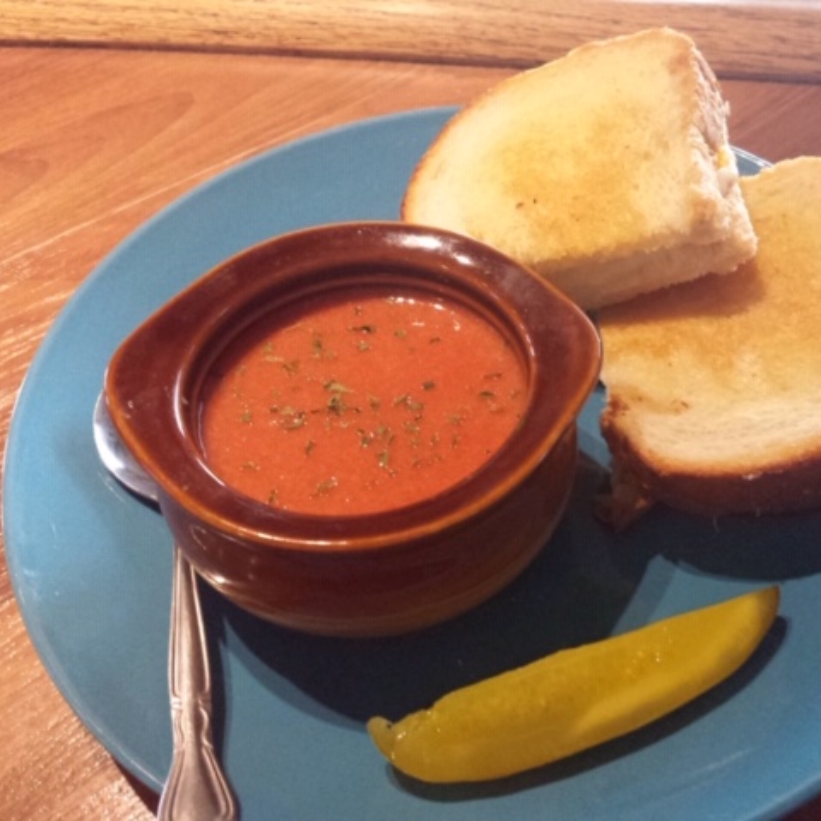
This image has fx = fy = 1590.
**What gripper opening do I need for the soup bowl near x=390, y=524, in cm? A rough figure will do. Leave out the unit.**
12

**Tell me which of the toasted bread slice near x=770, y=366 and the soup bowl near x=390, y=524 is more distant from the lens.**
toasted bread slice

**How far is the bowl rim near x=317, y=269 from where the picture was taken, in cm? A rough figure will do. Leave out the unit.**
44

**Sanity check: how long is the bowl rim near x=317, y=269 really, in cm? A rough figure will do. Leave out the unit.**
13

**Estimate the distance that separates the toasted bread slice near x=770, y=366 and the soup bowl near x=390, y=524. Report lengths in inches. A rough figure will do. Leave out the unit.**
6

